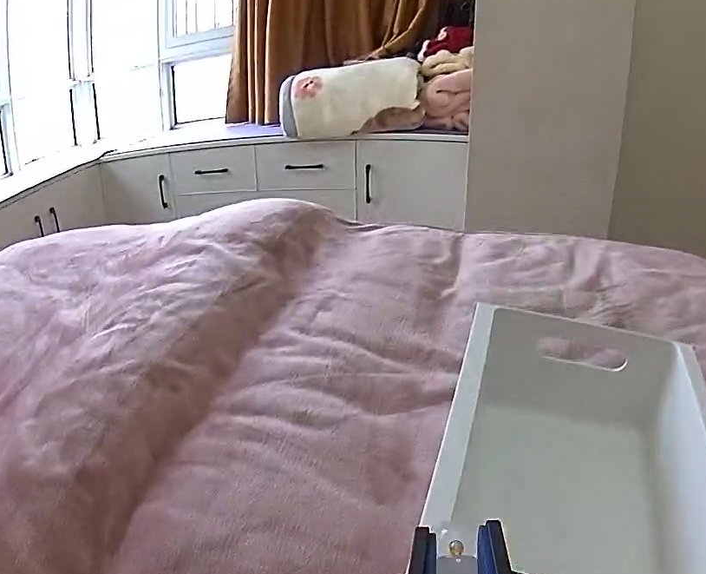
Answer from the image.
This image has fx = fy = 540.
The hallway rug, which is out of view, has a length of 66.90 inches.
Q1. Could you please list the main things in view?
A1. There is a bed with a pink cover, a white bin, white cabinets with dark handles, brown curtains, windows and some soft folded bedding.

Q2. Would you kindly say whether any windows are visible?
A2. Yes, they are.

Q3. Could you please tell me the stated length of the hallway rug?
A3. The hallway rug is stated to be 66.90 inches long.

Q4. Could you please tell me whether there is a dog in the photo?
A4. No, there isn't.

Q5. Which one is less deep in the scene, the surface at (297, 10) or the pink blanket @ (95, 418)? Answer in a sentence.
A5. The pink blanket @ (95, 418) is nearer the lens.

